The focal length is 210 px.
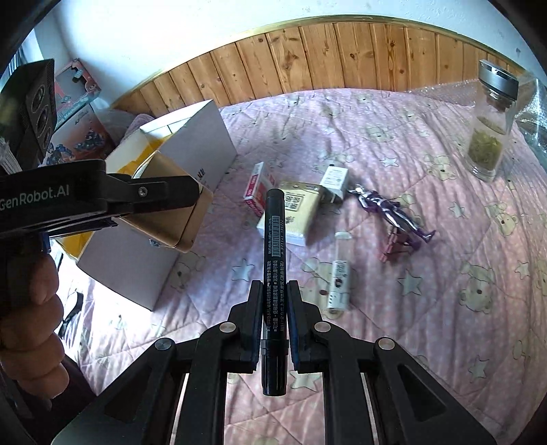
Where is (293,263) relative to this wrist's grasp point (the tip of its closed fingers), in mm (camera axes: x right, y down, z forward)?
(20, -4, 86)

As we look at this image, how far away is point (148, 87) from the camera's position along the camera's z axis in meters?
0.554

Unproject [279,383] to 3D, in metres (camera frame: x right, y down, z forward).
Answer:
(0.003, 0.081, 0.091)

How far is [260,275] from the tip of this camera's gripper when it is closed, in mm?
88

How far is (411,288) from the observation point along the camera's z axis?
0.162m

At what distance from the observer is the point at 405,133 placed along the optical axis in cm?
29.5

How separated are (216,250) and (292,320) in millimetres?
183

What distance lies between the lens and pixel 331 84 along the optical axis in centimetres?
46.4

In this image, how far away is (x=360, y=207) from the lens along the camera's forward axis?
231 millimetres

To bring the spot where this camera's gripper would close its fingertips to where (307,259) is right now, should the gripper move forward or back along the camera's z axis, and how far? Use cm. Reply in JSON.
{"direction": "forward", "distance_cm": 8.4}

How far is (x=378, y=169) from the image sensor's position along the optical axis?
260 millimetres

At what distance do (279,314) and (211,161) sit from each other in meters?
0.268

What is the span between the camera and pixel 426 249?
0.582 ft

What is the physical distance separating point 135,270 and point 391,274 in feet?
0.884

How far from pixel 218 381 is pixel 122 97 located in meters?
1.044

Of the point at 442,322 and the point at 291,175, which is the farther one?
the point at 291,175

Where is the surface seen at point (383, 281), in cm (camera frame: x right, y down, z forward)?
(10.4, 4.6, 17.6)

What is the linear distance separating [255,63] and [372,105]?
344 millimetres

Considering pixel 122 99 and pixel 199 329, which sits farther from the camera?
pixel 122 99

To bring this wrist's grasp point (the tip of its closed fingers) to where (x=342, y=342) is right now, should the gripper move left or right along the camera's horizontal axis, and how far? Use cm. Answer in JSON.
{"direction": "right", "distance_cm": 2.5}

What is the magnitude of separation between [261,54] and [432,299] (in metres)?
0.647

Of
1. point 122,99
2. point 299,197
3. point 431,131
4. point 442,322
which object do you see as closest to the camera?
point 442,322

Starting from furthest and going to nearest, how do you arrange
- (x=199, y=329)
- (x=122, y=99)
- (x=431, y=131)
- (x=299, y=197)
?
(x=122, y=99), (x=431, y=131), (x=299, y=197), (x=199, y=329)

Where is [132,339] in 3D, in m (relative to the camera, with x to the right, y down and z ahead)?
(-0.183, 0.140, 0.202)

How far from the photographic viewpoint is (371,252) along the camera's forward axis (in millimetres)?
196

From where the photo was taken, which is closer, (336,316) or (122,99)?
(336,316)

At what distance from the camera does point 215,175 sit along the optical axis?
319 mm
